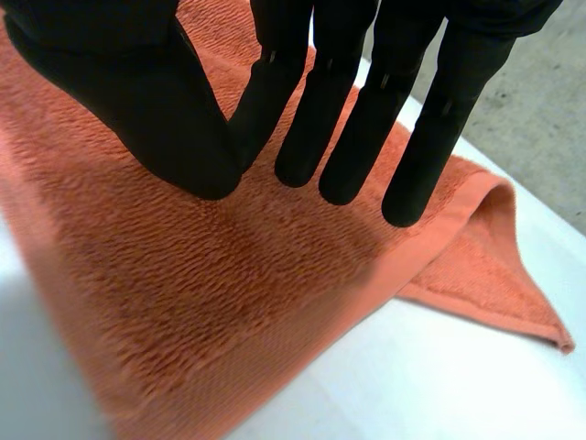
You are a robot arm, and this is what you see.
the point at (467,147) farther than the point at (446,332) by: 368 millimeters.
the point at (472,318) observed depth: 173 millimeters.
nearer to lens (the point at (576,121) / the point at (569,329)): The point at (569,329).
